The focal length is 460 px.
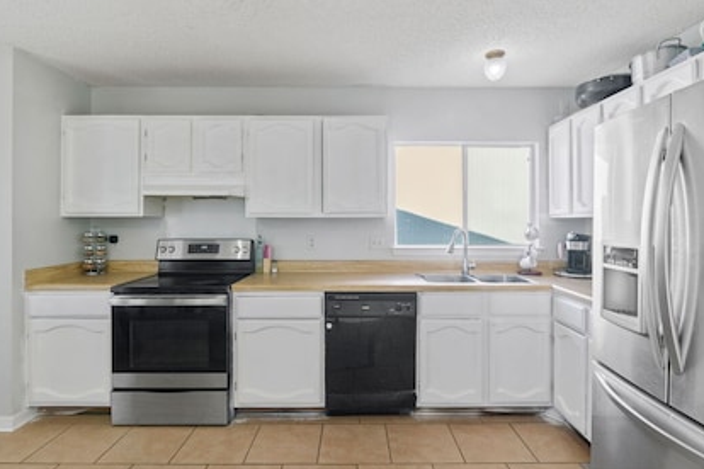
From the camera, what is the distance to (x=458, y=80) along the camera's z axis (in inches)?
135

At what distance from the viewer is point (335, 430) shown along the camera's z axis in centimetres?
289

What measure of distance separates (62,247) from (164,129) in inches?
44.6

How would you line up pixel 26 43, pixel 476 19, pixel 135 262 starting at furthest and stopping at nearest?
pixel 135 262, pixel 26 43, pixel 476 19

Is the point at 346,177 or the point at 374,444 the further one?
the point at 346,177

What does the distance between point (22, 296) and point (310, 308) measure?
6.08ft

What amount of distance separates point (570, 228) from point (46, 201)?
392 cm

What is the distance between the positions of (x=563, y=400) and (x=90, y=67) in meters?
3.87

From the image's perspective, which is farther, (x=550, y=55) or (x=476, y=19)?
(x=550, y=55)

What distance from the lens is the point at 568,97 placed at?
3640 mm

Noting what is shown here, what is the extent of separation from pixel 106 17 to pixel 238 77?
1089 mm

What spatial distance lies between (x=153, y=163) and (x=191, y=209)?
0.48m

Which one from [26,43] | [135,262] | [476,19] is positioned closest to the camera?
[476,19]

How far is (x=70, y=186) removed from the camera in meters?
3.36

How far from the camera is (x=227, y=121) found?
11.0ft

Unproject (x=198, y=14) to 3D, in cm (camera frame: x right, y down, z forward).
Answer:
(-81, -116, 236)

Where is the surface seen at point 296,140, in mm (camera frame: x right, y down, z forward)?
(-409, -706, 3363)

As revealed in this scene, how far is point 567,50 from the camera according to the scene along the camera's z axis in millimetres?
2801

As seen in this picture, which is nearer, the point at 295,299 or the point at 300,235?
the point at 295,299

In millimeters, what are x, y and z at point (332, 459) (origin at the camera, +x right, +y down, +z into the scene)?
(-105, 1215, 2547)

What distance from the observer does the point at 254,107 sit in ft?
12.0

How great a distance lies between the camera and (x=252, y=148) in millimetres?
3359

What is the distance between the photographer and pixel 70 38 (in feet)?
8.87
